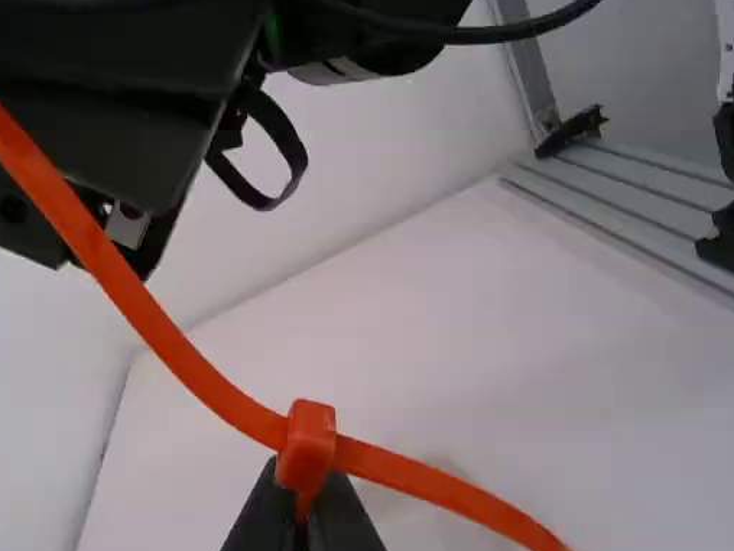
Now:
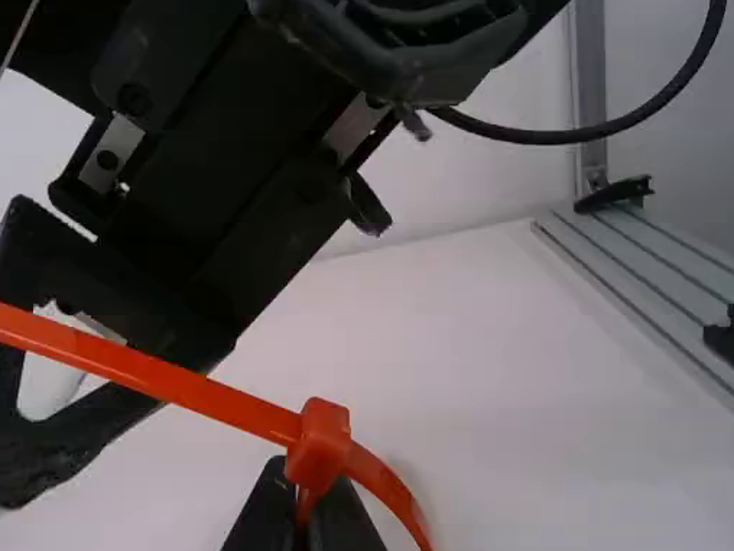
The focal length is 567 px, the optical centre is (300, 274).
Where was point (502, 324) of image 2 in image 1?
[498, 288]
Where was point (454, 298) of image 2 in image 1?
[444, 273]
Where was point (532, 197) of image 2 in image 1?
[492, 153]
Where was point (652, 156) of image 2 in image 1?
[594, 82]
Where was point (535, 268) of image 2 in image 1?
[514, 222]
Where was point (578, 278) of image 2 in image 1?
[559, 222]
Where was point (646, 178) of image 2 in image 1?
[597, 108]
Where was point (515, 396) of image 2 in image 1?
[530, 357]
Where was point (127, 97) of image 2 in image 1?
moved
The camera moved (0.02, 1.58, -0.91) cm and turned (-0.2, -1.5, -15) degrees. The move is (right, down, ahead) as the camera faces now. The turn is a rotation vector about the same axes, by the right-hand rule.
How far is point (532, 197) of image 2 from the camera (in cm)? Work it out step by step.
Match in image 1: (492, 153)
Lens distortion: small
Without the rotation = (492, 153) rotated by (0.2, 1.5, 15) degrees = (534, 206)
Shift in y = 206 - 197 = 9 px, too small to triangulate
Estimated depth ~ 90.3 cm
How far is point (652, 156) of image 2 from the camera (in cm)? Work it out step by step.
Match in image 1: (594, 82)
Lens distortion: small
Without the rotation = (594, 82) rotated by (0.2, 1.5, 15) degrees = (654, 163)
Shift in y = 163 - 156 = 7 px, too small to triangulate
Estimated depth ~ 81.8 cm
